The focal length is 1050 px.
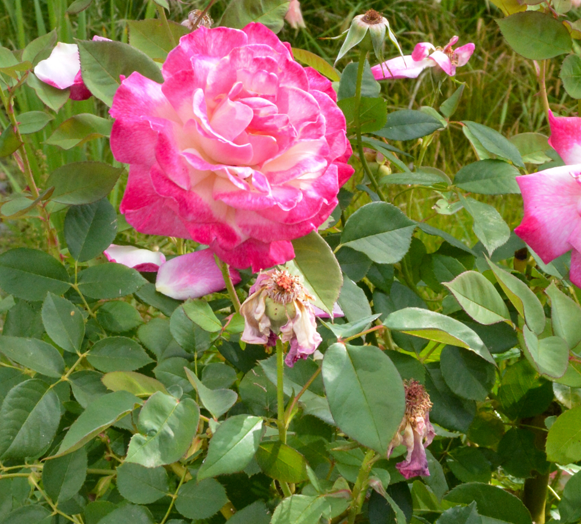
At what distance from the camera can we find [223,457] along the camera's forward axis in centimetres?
64

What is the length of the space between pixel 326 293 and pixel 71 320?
0.91 feet

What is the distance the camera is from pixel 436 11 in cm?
281

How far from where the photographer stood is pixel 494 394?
90cm

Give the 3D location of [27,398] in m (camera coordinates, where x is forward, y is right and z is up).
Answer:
(0.76, -0.18, -0.09)

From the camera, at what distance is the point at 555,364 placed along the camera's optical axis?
663 mm

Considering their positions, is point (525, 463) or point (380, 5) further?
point (380, 5)

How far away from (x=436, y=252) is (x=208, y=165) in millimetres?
446

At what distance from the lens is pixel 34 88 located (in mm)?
892

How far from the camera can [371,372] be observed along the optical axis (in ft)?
2.03

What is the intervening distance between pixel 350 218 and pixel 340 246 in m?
0.02

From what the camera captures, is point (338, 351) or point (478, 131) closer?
point (338, 351)

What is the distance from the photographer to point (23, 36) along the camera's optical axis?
90.6 inches

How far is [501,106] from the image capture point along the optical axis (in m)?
2.73

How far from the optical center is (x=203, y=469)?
2.05 ft

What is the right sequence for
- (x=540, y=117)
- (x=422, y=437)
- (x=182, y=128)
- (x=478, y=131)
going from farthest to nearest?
(x=540, y=117) > (x=478, y=131) > (x=422, y=437) > (x=182, y=128)

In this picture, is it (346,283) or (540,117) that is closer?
(346,283)

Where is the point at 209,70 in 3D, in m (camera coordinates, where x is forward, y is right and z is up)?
(0.56, -0.04, 0.10)

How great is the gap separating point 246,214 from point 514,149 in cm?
34

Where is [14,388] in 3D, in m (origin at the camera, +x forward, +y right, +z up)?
(0.76, -0.19, -0.09)

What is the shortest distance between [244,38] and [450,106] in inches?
15.8

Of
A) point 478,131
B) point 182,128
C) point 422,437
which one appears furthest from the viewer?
point 478,131

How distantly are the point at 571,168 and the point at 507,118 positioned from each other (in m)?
2.20
